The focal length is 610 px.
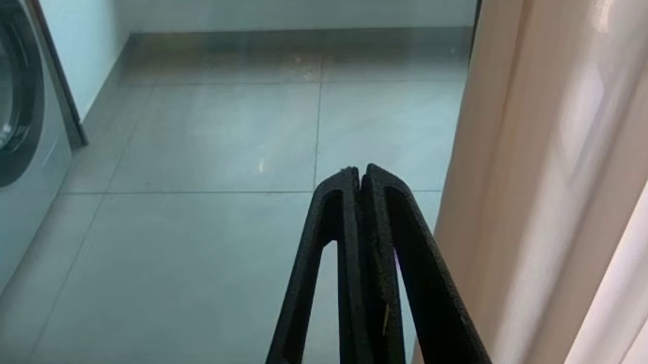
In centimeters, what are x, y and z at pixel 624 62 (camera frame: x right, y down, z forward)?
(25.2, -10.0, 51.4)

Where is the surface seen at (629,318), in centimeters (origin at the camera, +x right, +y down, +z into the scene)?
(36.4, 16.4, 71.2)

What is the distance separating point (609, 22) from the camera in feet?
1.62

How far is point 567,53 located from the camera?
0.50 metres

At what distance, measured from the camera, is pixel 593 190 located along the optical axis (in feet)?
1.89

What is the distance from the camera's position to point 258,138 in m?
1.36

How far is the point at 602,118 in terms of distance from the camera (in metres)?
0.54

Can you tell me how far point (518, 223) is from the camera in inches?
23.82

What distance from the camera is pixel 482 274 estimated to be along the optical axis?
0.66 meters

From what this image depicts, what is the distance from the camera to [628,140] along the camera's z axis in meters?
0.55

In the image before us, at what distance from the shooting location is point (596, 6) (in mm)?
483
